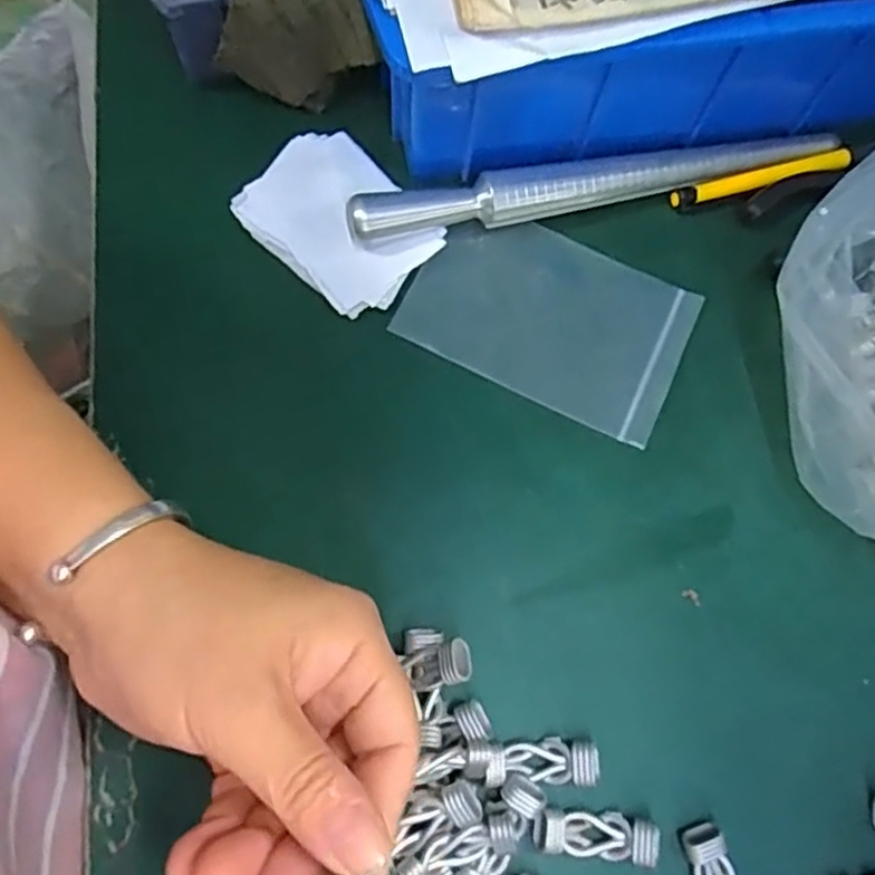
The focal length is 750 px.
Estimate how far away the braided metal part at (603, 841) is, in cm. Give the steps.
Edge pixels: (533, 825), (659, 843)
Actual size ≈ 4.6 cm
Apparent size = √((659 - 533)² + (843 - 825)²) = 127 px
Distance from the camera = focal length · actual size / apparent size = 750 · 4.6 / 127 = 27.2 cm
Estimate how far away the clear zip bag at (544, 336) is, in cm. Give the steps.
Edge pixels: (421, 266), (674, 377)
Actual size ≈ 12.3 cm
Apparent size = √((674 - 421)² + (377 - 266)²) = 276 px
Distance from the camera = focal length · actual size / apparent size = 750 · 12.3 / 276 = 33.4 cm
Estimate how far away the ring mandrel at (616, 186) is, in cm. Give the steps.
Edge pixels: (345, 208), (838, 149)
Actual size ≈ 22.5 cm
Apparent size = √((838 - 345)² + (208 - 149)²) = 497 px
Distance from the camera = focal length · actual size / apparent size = 750 · 22.5 / 497 = 34.0 cm
